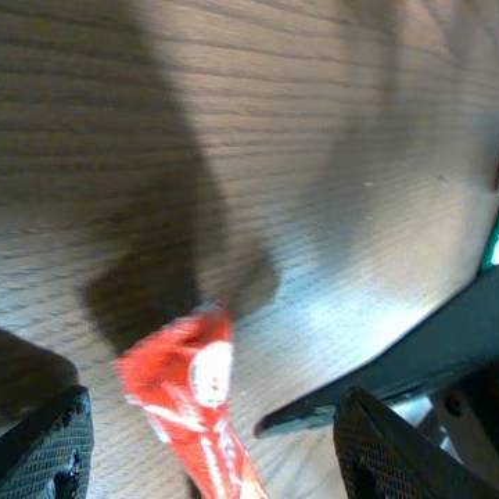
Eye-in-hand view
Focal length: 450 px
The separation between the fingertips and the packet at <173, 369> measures 1 centimetre.
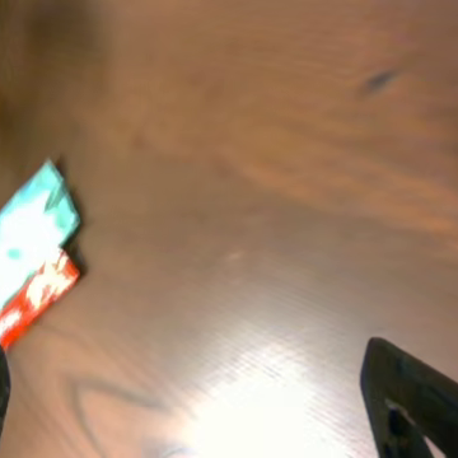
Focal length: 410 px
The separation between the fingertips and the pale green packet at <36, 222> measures 32 centimetres.
